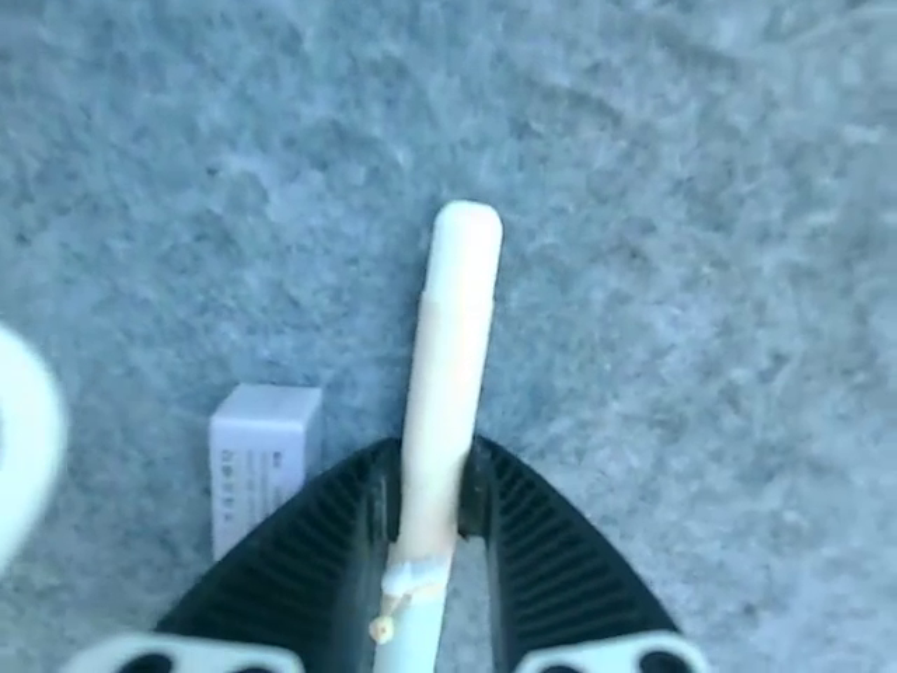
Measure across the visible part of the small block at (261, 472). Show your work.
Actual size ≈ 1.5 cm
Edges: (211, 471), (305, 474)
Size in the image = √((305 − 211)² + (474 − 471)²) = 94 px
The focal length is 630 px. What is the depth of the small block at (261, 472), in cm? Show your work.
Depth = focal length × actual size / size in the image = 630 × 1.5 / 94 = 10.1 cm
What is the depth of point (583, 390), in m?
0.11
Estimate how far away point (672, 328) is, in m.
0.11
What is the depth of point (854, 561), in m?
0.12
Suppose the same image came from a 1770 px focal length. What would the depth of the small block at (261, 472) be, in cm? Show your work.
Depth = focal length × actual size / size in the image = 1770 × 1.5 / 94 = 28.2 cm
